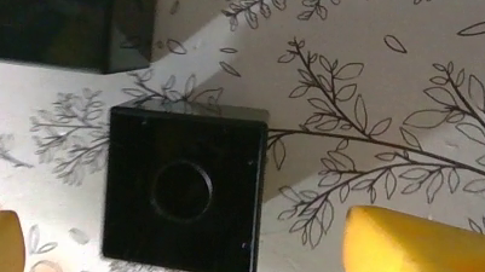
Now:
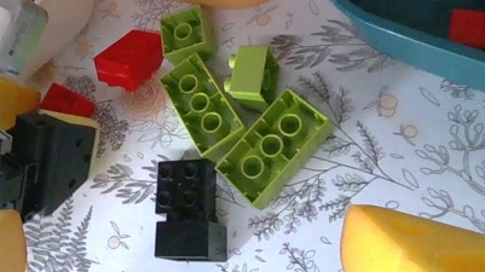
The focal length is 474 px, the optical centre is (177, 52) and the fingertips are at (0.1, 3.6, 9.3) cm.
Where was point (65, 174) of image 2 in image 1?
out of view
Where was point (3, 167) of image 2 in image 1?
out of view
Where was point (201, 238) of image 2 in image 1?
[93, 12]
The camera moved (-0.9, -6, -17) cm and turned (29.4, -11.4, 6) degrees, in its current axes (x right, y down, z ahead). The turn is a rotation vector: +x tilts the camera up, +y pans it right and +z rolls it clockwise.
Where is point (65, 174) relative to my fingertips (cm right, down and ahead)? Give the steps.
In image 1: out of view, so can't triangulate
Estimated depth ~ 27.8 cm
Right of the camera = (x - centre x) * depth / focal length = (65 - 177) * 27.8 / 474 = -6.6 cm
Down from the camera = (y - centre y) * depth / focal length = (174 - 52) * 27.8 / 474 = 7.2 cm
Offset = (right, down, depth) - fingertips = (-6.6, 7.2, 27.8) - (0.1, 3.6, 9.3) = (-6.7, 3.6, 18.5) cm
Between the fingers? no
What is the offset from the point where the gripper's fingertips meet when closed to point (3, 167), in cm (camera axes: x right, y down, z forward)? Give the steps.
In image 1: out of view, so can't triangulate
Estimated depth ~ 24.3 cm
Right of the camera = (x - centre x) * depth / focal length = (3 - 177) * 24.3 / 474 = -8.9 cm
Down from the camera = (y - centre y) * depth / focal length = (167 - 52) * 24.3 / 474 = 5.9 cm
Offset = (right, down, depth) - fingertips = (-8.9, 5.9, 24.3) - (0.1, 3.6, 9.3) = (-9.0, 2.3, 15.0) cm
Between the fingers? no
